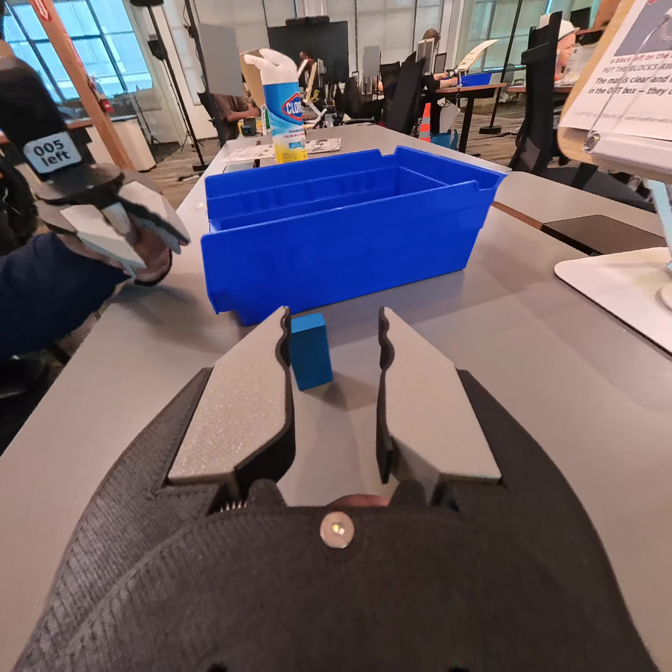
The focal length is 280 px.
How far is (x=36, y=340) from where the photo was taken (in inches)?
13.53

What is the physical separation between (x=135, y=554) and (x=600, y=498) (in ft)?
0.70

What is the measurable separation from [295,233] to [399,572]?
0.23m

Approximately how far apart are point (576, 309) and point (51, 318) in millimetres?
575

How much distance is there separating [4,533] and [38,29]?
23.529ft

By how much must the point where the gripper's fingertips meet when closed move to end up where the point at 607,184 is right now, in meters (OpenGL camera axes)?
(1.183, 0.645, -1.074)

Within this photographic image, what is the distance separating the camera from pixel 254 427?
73 millimetres

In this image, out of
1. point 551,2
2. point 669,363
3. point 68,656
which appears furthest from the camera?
point 551,2

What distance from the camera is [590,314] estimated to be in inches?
10.33

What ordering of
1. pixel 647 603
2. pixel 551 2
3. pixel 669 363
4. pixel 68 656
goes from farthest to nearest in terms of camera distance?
pixel 551 2 > pixel 669 363 > pixel 647 603 > pixel 68 656

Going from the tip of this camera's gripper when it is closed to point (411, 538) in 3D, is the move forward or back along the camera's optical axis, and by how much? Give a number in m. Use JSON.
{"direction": "back", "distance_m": 0.104}

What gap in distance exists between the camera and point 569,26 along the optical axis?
222.3 cm

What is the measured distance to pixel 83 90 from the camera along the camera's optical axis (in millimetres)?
3542

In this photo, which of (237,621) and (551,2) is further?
(551,2)

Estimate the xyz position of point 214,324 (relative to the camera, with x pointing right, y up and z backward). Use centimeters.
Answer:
(-12.8, 1.2, -29.8)

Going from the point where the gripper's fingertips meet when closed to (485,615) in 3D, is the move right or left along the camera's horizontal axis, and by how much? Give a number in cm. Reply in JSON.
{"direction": "right", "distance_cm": 2.2}

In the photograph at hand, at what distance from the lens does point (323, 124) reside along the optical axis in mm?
1729

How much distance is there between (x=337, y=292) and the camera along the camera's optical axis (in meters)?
0.30

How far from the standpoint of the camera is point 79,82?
3.49 meters

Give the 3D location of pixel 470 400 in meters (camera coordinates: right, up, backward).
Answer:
(0.039, -0.019, -0.081)

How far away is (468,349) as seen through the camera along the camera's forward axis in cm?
24.3

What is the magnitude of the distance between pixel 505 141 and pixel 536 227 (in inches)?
219.91

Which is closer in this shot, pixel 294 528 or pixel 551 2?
pixel 294 528

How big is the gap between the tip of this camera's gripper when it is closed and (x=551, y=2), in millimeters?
8314

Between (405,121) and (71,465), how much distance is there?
7.724 feet

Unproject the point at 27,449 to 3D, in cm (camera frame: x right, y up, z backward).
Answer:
(-22.3, -8.3, -20.4)

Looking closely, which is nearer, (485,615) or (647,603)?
(485,615)
